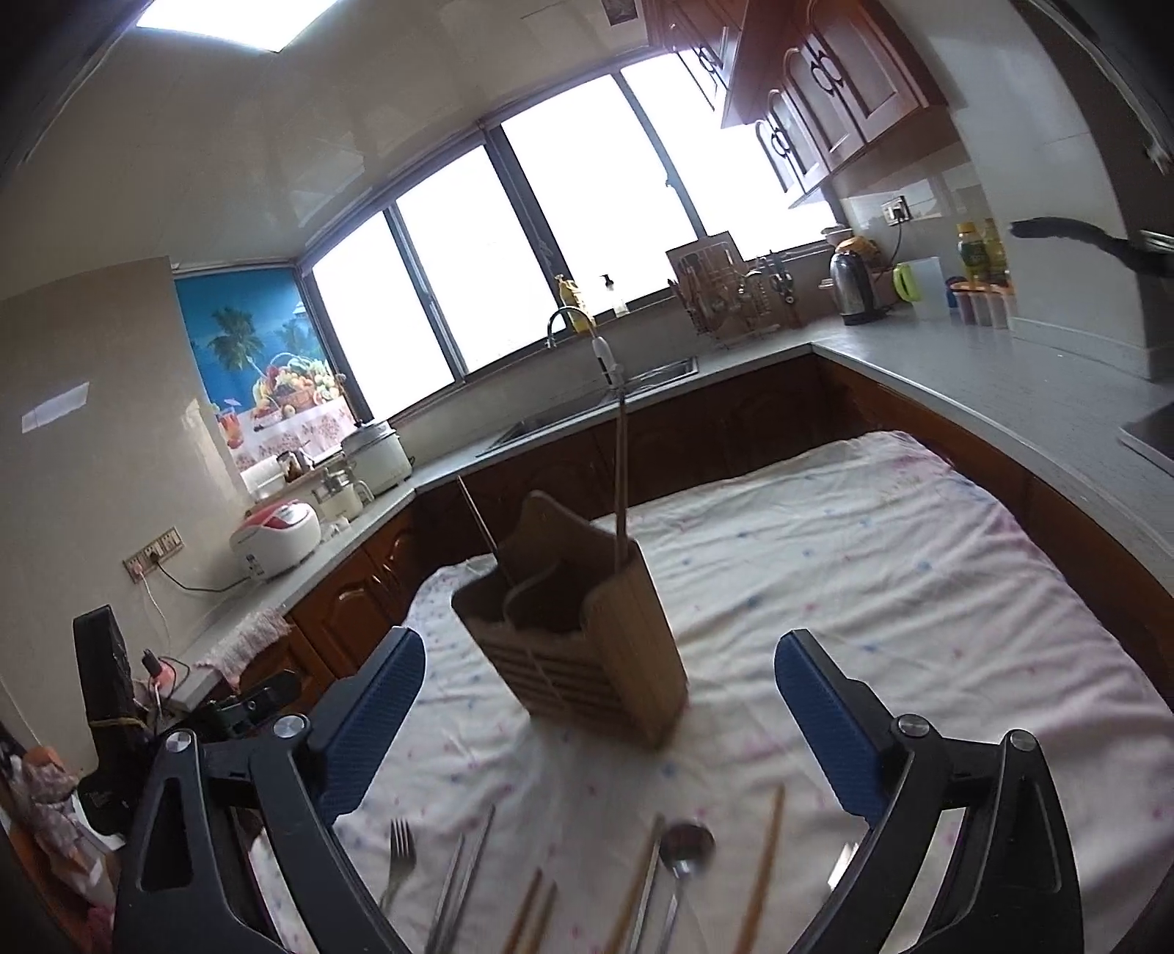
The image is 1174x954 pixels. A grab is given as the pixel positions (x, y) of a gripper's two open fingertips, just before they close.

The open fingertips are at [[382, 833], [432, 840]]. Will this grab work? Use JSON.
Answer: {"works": true}

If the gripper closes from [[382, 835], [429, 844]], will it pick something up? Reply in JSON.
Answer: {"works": true}

